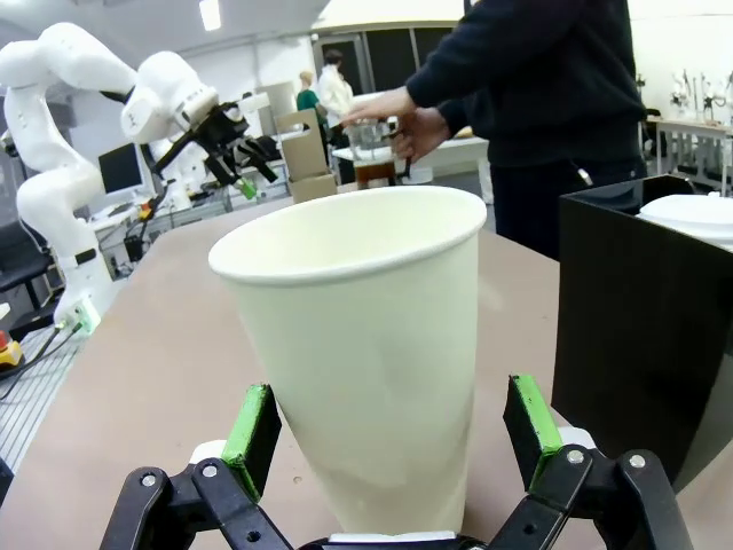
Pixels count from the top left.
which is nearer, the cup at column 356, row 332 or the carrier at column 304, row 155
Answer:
the cup
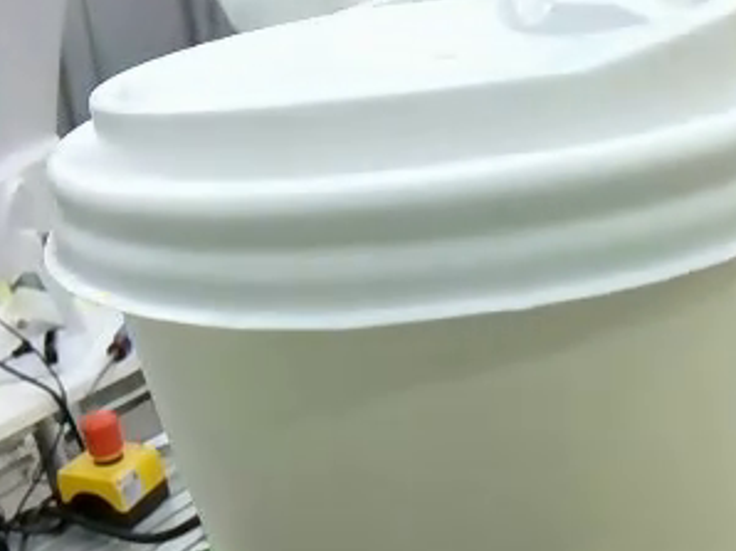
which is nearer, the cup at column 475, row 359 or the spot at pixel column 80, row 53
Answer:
the cup at column 475, row 359
